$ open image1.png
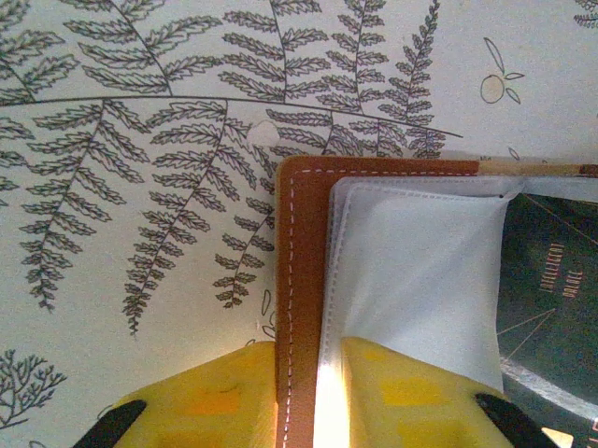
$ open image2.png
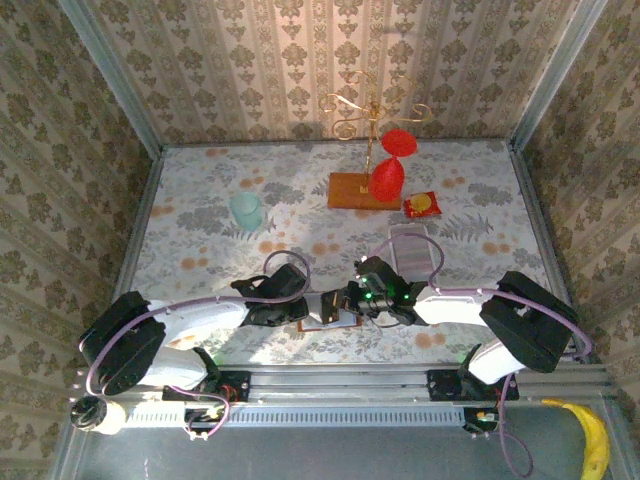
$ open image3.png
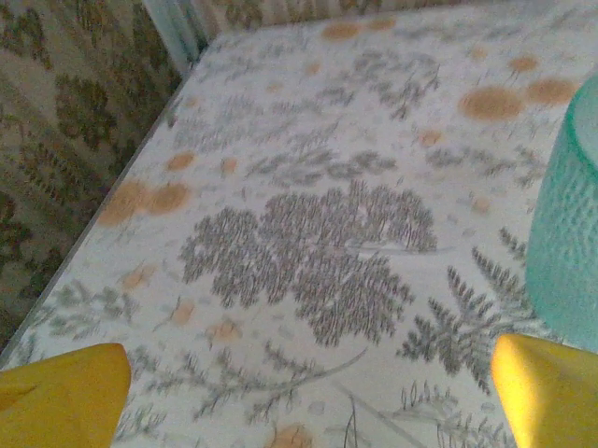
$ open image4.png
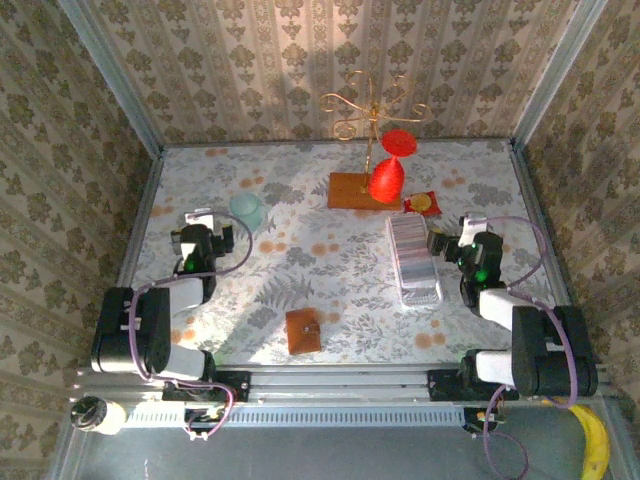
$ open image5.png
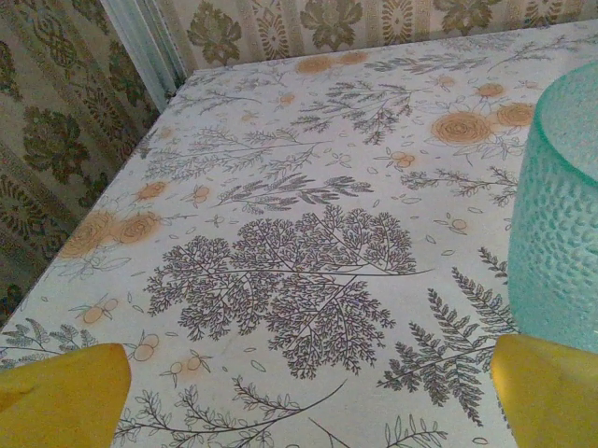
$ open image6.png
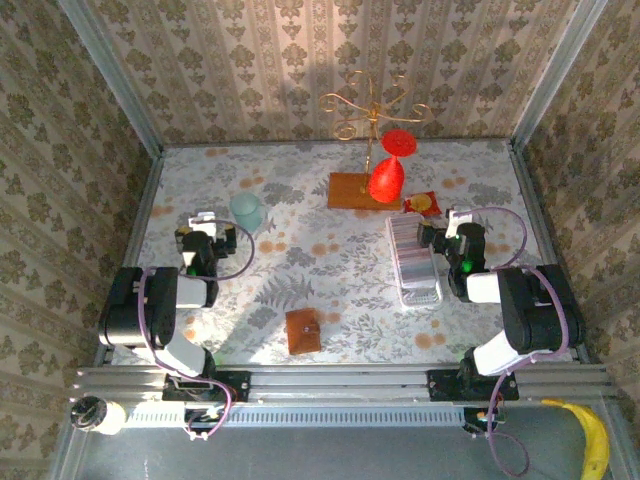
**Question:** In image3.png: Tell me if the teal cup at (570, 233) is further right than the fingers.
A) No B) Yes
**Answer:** B

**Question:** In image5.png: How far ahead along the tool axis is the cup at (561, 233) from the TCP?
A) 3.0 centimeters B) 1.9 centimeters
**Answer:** B

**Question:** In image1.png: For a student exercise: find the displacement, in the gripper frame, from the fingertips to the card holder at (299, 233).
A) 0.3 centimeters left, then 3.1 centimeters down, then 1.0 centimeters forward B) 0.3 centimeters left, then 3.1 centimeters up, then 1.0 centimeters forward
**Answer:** B

